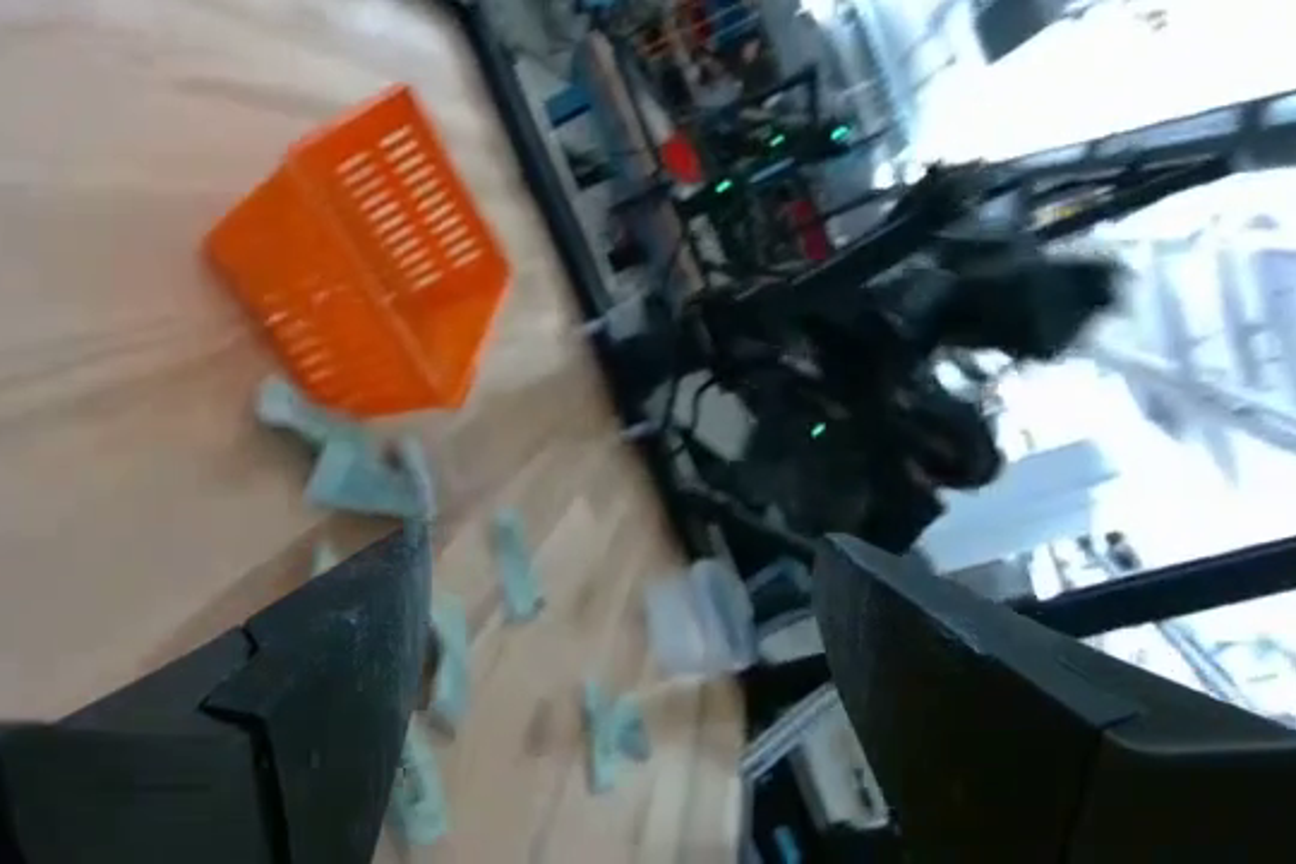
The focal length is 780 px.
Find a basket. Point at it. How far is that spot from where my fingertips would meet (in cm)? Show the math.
Where the fingertips would meet: pixel (634, 575), depth ≈ 11.0 cm
Basket: pixel (404, 238), depth ≈ 40.9 cm
Ahead = object depth − fingertip depth = 40.9 − 11.0 = 29.9 cm
Right of the fingertips ≈ -9.3 cm
Down from the fingertips ≈ -12.5 cm
Distance = √(ahead² + right² + down²) = √(29.9² + (-9.3)² + (-12.5)²) = 33.7 cm
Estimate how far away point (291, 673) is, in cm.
6.6
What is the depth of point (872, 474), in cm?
48.5
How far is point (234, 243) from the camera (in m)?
0.28
